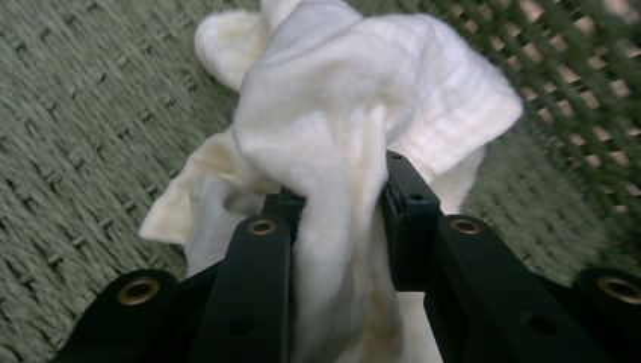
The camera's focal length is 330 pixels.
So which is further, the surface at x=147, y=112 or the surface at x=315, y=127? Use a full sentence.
Between the surface at x=147, y=112 and the surface at x=315, y=127, the one lying at greater depth is the surface at x=147, y=112.
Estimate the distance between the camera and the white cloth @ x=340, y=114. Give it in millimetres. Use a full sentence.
The distance from the camera to the white cloth @ x=340, y=114 is 95 millimetres.
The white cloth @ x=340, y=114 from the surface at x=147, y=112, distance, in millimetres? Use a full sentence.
The white cloth @ x=340, y=114 and the surface at x=147, y=112 sit about 84 millimetres from each other.
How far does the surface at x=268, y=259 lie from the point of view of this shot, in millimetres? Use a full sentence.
In this image, the depth of the surface at x=268, y=259 is roughly 65 millimetres.
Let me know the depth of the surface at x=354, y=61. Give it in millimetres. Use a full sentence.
Relative to the camera, the surface at x=354, y=61 sits at a depth of 92 millimetres.
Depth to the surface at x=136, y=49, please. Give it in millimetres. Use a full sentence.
The surface at x=136, y=49 has a depth from the camera of 133 millimetres.
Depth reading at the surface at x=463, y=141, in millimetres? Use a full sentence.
The estimated depth of the surface at x=463, y=141 from the camera is 118 millimetres.
